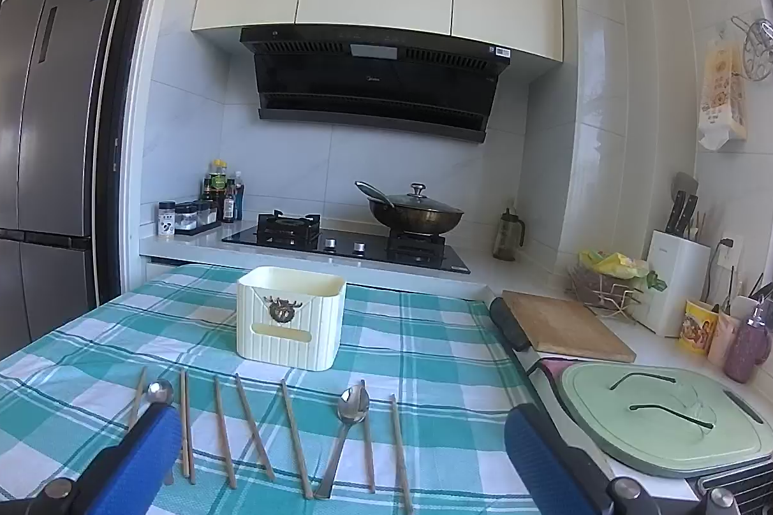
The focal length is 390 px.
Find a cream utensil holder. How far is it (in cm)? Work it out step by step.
Location: (289, 311)
Edge pixels: (237, 310), (341, 325)
Span in pixels = √((341 − 237)² + (325 − 310)²) = 105 px
Actual span ≈ 16.2 cm
Distance from the camera = focal length × actual span / span in pixels = 390 × 16.2 / 105 = 60.2 cm
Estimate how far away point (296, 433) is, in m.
0.445
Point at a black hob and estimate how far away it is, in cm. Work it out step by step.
Location: (303, 234)
Edge pixels: (256, 227), (457, 253)
Span in pixels = √((457 − 256)² + (253 − 227)²) = 203 px
Actual span ≈ 69.7 cm
Distance from the camera = focal length × actual span / span in pixels = 390 × 69.7 / 203 = 133.9 cm
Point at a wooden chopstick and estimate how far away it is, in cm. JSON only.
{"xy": [247, 409], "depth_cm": 47.9}
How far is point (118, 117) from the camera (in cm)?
91.8
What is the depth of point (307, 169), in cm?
153.4
